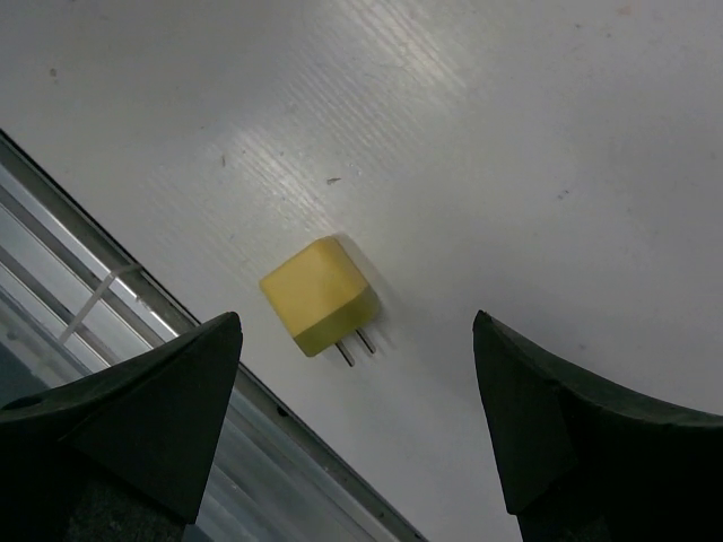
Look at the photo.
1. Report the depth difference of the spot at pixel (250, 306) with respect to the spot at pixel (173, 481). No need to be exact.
14 cm
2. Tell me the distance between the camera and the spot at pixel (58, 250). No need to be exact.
25 cm
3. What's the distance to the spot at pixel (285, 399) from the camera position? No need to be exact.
25 cm
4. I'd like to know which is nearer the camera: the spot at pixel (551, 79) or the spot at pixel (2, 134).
The spot at pixel (551, 79)
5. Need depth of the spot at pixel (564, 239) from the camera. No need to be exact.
21 cm
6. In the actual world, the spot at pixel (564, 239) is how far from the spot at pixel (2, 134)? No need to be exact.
31 cm
